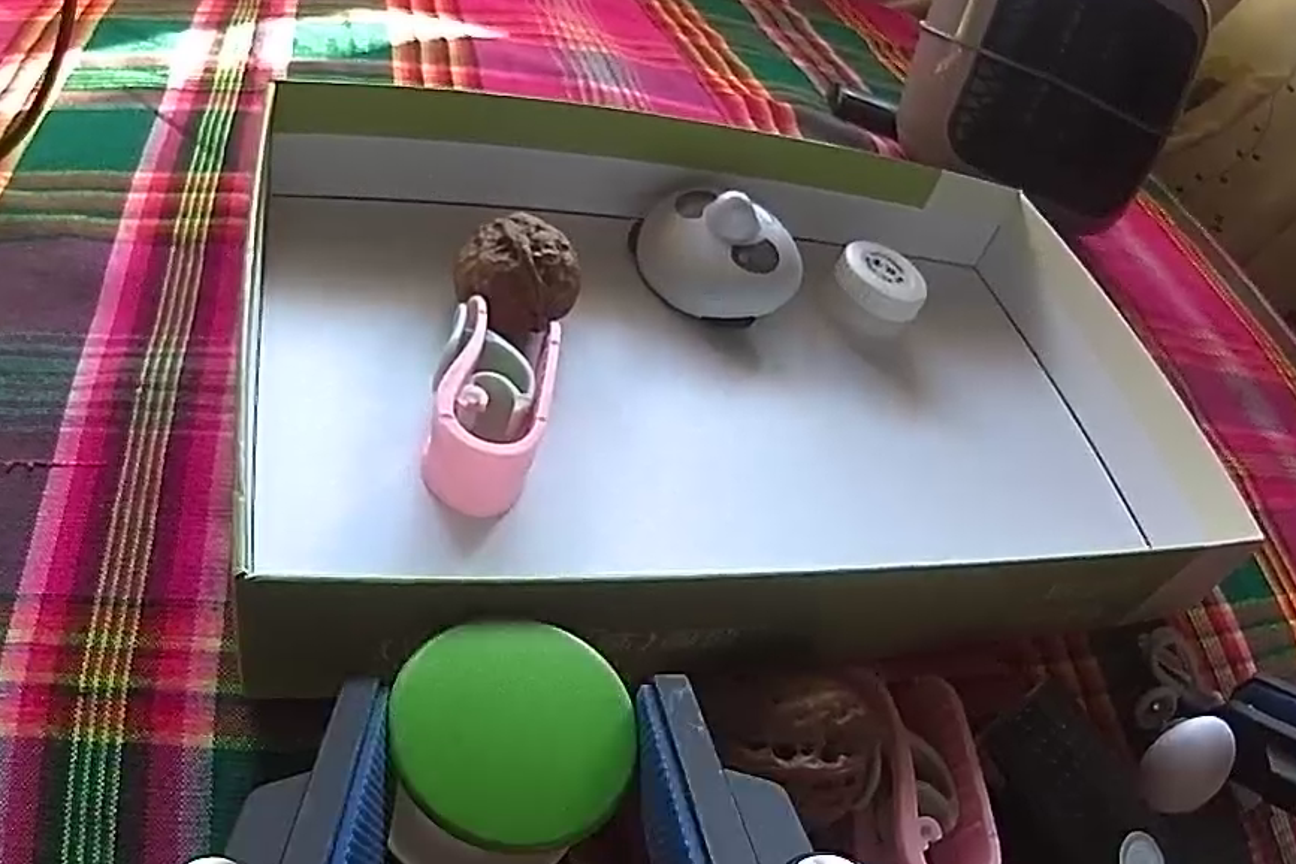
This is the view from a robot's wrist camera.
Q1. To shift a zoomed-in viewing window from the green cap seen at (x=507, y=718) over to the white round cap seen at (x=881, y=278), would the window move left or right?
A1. Right.

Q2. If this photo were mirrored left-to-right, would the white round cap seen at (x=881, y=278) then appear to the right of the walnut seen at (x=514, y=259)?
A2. No.

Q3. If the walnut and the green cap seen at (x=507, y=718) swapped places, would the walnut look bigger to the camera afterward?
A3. Yes.

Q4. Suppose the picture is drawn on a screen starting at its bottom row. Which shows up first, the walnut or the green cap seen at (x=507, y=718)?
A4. The green cap.

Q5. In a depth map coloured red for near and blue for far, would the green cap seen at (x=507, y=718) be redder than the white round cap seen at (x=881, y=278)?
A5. Yes.

